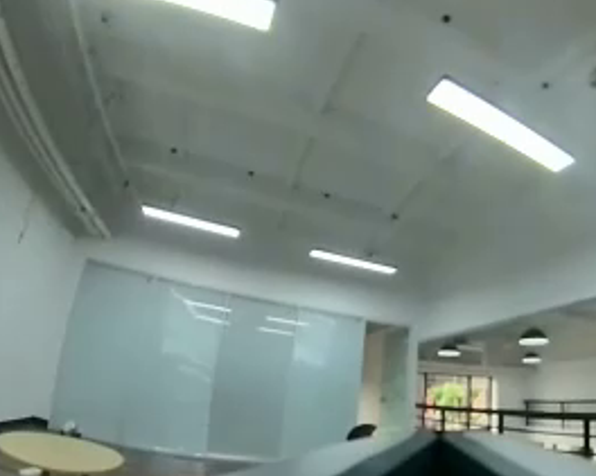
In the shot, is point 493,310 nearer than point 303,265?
Yes

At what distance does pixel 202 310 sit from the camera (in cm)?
477.6

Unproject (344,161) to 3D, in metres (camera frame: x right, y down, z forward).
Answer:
(0.487, -0.859, 3.756)

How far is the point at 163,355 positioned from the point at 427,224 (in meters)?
3.983

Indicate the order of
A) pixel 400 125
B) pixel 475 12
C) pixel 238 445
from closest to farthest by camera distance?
pixel 475 12
pixel 400 125
pixel 238 445

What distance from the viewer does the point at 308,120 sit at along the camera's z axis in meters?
3.310

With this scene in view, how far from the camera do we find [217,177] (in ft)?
14.475

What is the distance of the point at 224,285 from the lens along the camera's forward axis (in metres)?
4.923

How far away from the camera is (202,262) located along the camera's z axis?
4.994 metres

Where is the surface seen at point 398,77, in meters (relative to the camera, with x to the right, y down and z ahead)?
(0.743, -1.324, 2.556)

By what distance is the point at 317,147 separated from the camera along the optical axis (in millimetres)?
3665

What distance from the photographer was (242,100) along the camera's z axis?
326.9 cm

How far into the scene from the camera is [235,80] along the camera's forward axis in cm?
305.4

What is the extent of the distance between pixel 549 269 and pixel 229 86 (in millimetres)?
3548

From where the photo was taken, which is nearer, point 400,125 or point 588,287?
point 588,287

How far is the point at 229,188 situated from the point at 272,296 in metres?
1.615

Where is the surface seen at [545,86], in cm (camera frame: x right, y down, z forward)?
(182.2, -126.3, 205.2)

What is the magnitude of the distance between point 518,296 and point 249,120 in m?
3.381

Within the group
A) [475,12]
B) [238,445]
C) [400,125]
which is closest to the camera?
[475,12]

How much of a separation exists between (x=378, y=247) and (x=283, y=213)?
1519 mm

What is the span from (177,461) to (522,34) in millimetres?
5605

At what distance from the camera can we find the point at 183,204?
502.0cm

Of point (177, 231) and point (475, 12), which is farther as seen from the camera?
point (177, 231)
